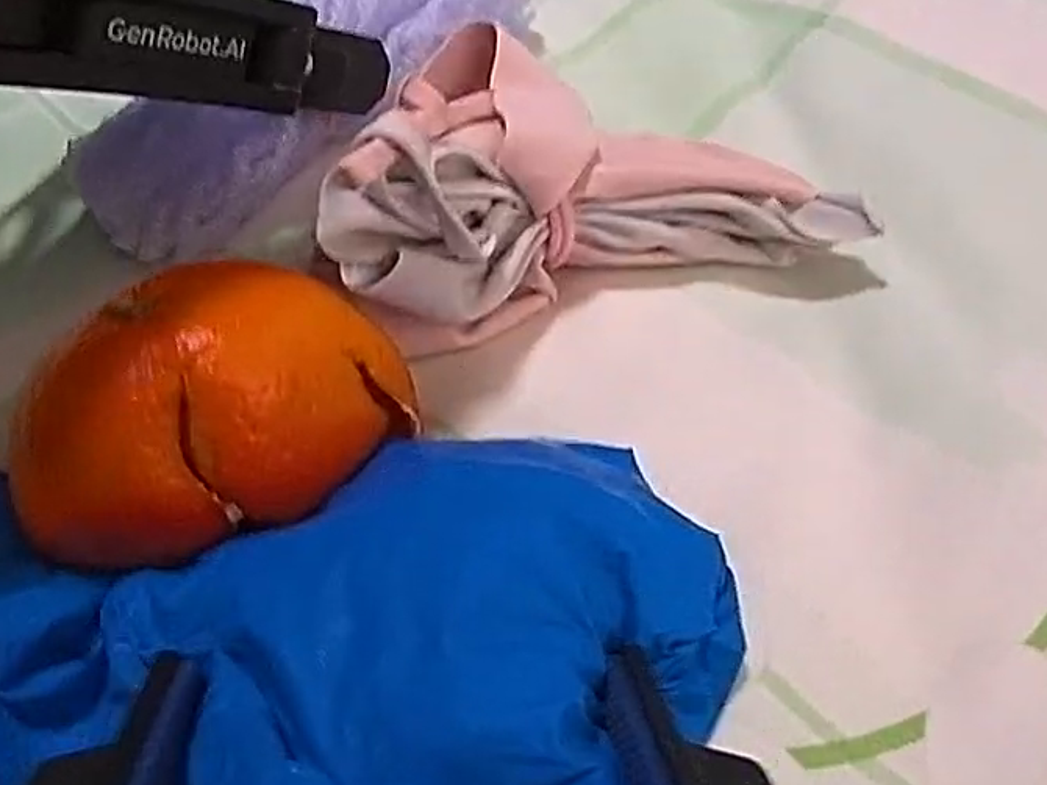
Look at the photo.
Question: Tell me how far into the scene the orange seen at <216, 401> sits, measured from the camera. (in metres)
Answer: It's about 0.136 metres away.

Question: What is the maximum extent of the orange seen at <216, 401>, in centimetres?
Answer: 6.3 centimetres end to end.

